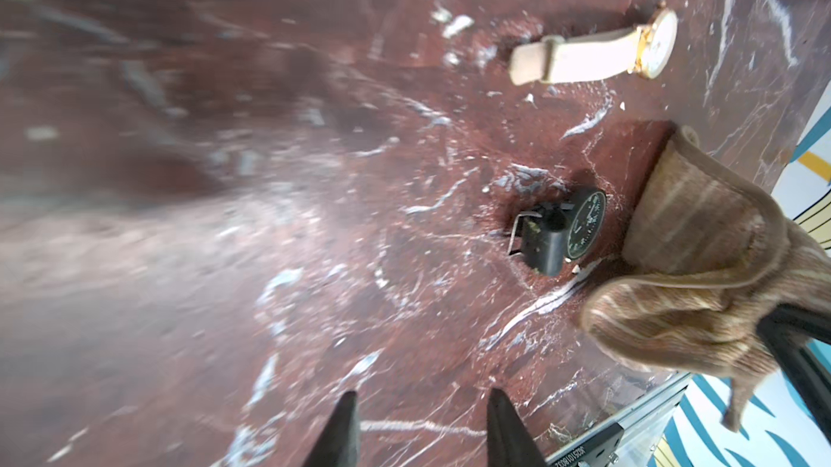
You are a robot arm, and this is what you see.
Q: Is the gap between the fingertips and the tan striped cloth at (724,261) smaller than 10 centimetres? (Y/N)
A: N
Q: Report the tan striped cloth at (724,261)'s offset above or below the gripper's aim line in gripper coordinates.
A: down 5.5 centimetres
